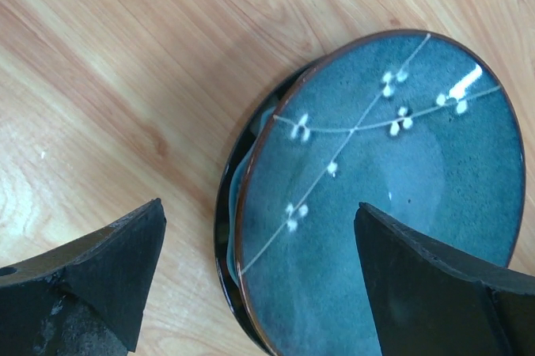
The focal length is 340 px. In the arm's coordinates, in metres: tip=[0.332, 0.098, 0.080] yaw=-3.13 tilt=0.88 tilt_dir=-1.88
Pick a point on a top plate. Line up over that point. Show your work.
Top plate: pixel (390, 134)
Spot straight below the gripper: (249, 204)
Gap right in the image ≈ 0.095 m
Gap up in the image ≈ 0.035 m
Image right, in the arm's axes = (cos(yaw), sin(yaw)) = (cos(-3.13), sin(-3.13)) = (-1.000, -0.012)
Image up, in the arm's axes = (-sin(yaw), cos(yaw)) = (0.012, -1.000)
Move = gap right × image right + gap up × image up = 0.095 × (-1.000, -0.012) + 0.035 × (0.012, -1.000) = (-0.095, -0.036) m
Target = tip + move = (0.332, 0.098) + (-0.095, -0.036) = (0.237, 0.062) m
Length of the move = √((-0.095)² + (-0.036)²) = 0.102 m
Already lined up (within 0.02 m)? 0.102 ≥ 0.02, so no
